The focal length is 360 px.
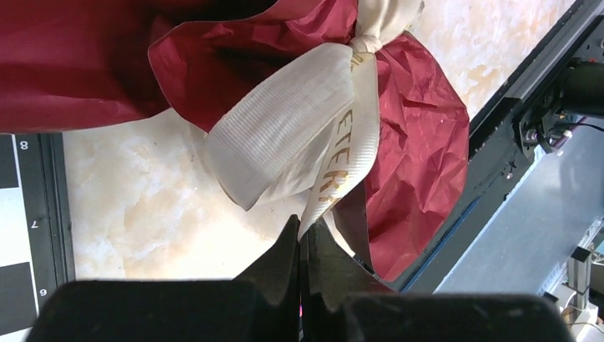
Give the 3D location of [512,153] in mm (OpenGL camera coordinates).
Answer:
(256, 21, -433)

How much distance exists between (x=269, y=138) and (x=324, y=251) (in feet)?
0.13

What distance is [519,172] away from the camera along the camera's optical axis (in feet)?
1.49

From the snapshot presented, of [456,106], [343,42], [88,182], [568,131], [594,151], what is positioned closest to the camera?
[343,42]

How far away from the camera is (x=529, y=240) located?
1.859 feet

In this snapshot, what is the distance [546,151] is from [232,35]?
48.1 cm

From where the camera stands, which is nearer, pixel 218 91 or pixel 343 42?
pixel 218 91

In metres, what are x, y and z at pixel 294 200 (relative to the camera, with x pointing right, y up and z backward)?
(-0.005, -0.021, -0.262)

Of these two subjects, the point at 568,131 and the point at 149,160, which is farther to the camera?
the point at 568,131

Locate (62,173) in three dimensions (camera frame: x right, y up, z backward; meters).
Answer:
(-0.104, -0.001, -0.156)

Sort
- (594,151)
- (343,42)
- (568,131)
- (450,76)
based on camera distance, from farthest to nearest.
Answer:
(594,151), (568,131), (450,76), (343,42)

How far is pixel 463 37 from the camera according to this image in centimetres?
31.3

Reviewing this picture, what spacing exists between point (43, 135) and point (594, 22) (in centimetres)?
58.2

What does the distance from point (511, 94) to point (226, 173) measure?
386 mm

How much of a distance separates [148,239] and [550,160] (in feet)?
1.77

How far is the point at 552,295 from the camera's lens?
0.77 metres

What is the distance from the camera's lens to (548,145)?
45.3 cm

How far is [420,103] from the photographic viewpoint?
0.22 meters

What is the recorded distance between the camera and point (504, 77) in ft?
1.23

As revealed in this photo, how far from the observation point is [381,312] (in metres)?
0.03

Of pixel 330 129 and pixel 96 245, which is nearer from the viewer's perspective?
pixel 330 129

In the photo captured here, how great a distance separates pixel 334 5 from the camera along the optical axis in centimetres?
13.8

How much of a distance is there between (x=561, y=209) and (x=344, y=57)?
655mm
